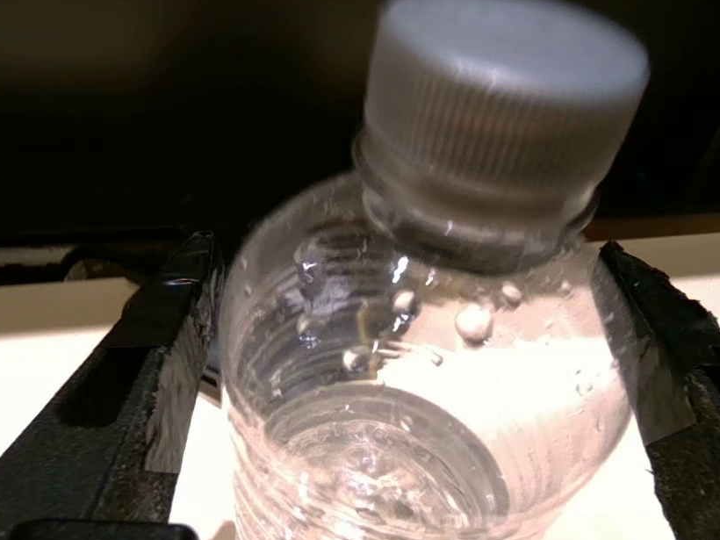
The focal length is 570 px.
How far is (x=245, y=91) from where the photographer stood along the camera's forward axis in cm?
37.6

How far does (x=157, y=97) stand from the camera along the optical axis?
369 mm

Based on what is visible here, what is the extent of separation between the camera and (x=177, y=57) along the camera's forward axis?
0.36m

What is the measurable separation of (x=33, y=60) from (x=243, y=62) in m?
0.12

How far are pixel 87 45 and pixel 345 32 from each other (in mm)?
159

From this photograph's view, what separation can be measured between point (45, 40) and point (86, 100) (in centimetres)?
3.9

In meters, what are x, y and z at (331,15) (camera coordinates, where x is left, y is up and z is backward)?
(0.018, 0.160, -0.361)

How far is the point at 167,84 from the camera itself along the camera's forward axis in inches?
14.40

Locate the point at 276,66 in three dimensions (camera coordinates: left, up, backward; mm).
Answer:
(55, 132, -372)

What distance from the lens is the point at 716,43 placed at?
1.398 ft

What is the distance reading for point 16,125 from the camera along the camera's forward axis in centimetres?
35.2

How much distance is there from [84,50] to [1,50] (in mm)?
46

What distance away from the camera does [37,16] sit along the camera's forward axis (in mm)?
328

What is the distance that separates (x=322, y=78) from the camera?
38.3 centimetres
